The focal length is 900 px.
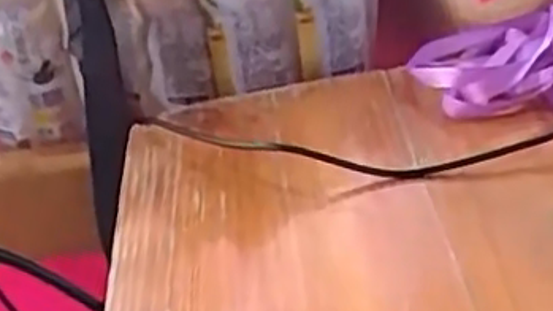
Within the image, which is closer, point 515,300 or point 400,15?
point 515,300

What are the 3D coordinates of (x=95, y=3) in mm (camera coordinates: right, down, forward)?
(-98, -83, 510)

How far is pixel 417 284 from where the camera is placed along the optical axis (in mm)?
349

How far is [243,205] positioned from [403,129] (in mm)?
100

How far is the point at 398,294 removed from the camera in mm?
346

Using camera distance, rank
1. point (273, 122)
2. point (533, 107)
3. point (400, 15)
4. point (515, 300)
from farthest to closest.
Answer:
point (400, 15), point (273, 122), point (533, 107), point (515, 300)

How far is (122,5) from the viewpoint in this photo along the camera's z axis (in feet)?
1.836

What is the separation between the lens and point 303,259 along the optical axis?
1.248 ft

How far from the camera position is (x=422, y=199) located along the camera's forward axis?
403 mm

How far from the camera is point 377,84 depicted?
1.655 feet

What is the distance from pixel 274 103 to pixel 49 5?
0.457 ft

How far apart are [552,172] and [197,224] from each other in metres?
0.170

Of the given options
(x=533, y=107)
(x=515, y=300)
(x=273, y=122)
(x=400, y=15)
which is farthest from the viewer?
(x=400, y=15)

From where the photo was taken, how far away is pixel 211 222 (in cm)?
42.7

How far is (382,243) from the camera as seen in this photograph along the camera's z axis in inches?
14.98

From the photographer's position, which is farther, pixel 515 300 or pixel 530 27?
pixel 530 27

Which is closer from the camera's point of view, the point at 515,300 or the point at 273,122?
the point at 515,300

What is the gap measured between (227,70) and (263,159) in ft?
0.484

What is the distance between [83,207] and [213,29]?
13.4cm

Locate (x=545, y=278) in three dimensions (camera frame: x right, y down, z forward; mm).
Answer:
(105, 48, 344)

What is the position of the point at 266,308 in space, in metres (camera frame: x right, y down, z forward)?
(-0.004, 0.059, 0.352)

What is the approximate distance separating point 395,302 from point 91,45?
270 mm

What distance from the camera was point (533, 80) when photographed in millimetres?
466
